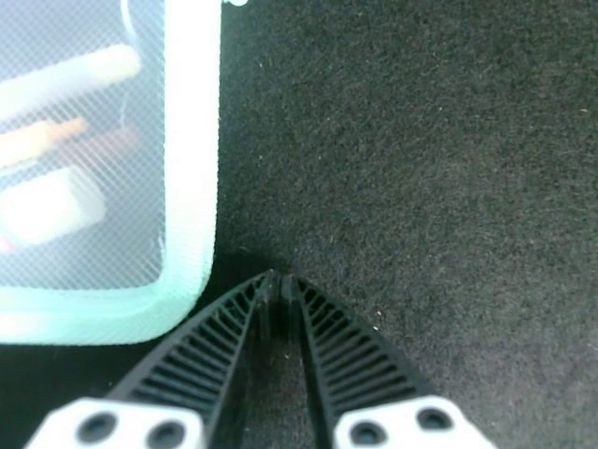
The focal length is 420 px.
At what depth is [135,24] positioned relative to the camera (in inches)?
5.64

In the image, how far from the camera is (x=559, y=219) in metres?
0.140

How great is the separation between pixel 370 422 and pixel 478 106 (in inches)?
4.48

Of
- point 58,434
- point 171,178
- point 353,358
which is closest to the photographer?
point 58,434

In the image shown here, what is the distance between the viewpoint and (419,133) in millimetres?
145

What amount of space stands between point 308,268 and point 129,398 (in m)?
0.070

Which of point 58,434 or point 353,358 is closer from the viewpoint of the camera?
point 58,434

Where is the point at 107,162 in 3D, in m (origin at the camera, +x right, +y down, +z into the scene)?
(-0.068, -0.021, 0.143)

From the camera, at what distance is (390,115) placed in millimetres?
146

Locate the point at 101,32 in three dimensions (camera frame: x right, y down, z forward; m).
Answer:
(-0.071, -0.065, 0.144)

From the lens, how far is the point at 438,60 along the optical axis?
5.82 inches

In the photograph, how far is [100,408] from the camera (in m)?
0.076

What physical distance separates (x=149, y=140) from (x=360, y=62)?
0.078 metres

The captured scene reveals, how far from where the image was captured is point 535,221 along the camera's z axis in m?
0.140

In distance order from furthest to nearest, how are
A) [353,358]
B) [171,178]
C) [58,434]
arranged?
[171,178]
[353,358]
[58,434]

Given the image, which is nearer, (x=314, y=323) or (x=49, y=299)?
(x=314, y=323)

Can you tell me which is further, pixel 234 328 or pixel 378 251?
pixel 378 251

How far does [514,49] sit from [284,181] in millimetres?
93

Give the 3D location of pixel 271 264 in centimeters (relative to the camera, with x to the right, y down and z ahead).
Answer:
(-1.3, 1.3, 14.0)

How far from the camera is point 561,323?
0.135 meters

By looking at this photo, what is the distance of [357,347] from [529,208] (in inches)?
3.23

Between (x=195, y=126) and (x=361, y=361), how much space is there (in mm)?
81

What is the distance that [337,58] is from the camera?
0.149 m
